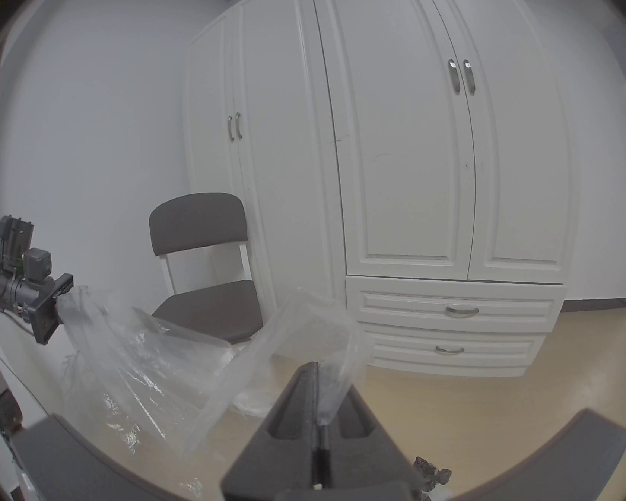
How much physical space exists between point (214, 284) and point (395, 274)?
947mm

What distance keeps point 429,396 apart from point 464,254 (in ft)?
1.772

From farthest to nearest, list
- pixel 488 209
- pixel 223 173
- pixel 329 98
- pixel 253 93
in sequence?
pixel 223 173, pixel 253 93, pixel 329 98, pixel 488 209

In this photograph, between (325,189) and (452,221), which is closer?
(452,221)

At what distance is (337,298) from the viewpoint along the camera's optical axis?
707 millimetres

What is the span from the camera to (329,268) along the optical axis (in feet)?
2.257

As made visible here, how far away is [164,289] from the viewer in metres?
0.933

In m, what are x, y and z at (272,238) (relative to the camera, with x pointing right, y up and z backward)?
(-0.161, 0.050, -0.759)

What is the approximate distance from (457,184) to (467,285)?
0.299 meters

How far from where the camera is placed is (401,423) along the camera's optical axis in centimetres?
46.6

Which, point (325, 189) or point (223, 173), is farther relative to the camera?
point (223, 173)

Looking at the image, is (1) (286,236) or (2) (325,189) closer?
(2) (325,189)

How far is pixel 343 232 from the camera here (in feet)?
2.066

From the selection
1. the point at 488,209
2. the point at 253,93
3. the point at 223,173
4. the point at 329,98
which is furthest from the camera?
the point at 223,173

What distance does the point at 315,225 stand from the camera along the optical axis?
664mm

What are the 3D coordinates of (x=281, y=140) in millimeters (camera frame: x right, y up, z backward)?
(-109, 383, -625)

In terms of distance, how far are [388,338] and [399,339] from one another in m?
0.043

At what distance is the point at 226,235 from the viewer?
2.334 ft

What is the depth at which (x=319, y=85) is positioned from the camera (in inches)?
20.28

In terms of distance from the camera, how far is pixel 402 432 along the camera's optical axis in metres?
0.432

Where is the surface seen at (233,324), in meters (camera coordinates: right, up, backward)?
(-0.204, -0.186, -0.449)

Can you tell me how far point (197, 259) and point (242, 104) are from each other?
95.1 cm

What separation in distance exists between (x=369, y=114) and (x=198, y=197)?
2.144ft
